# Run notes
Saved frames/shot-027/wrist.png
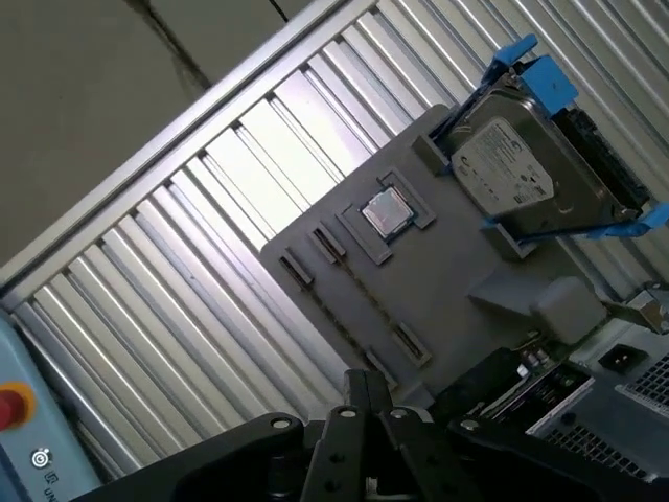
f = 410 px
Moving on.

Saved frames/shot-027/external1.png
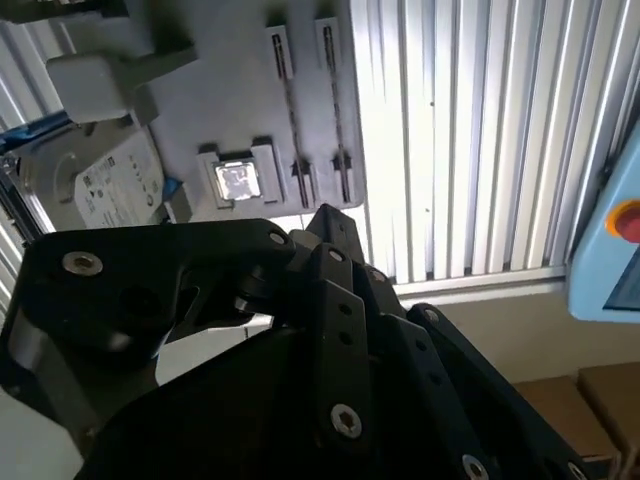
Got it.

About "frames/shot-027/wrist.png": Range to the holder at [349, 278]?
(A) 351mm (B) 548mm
(A)
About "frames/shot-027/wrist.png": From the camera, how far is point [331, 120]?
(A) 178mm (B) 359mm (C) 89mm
(B)
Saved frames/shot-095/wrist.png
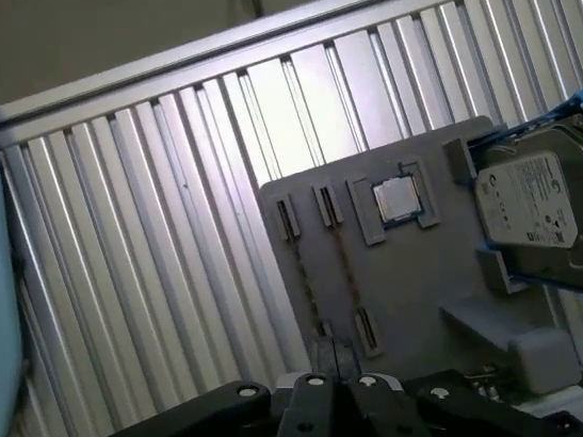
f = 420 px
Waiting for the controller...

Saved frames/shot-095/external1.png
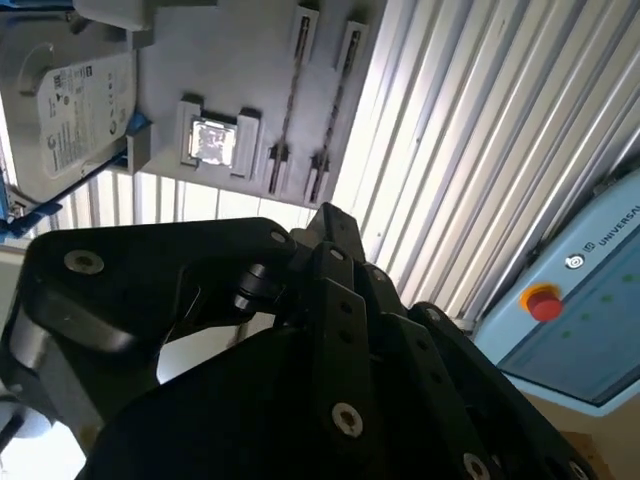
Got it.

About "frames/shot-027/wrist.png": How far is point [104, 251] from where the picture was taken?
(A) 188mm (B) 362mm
(B)
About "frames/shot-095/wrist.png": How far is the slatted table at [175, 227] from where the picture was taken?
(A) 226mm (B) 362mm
(B)
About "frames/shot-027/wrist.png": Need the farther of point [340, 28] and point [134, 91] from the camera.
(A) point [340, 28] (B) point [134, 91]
(B)
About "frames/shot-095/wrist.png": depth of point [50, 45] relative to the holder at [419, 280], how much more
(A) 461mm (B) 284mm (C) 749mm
(C)
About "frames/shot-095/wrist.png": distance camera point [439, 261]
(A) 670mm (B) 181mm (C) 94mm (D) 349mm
(D)
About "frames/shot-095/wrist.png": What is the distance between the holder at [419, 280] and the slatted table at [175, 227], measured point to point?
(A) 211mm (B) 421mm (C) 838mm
(A)
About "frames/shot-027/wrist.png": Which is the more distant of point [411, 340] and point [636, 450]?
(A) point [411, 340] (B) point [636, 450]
(A)
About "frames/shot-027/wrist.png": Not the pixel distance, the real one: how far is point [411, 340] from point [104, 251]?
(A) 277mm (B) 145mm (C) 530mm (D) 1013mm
(A)
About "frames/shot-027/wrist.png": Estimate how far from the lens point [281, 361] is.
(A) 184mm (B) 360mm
(B)
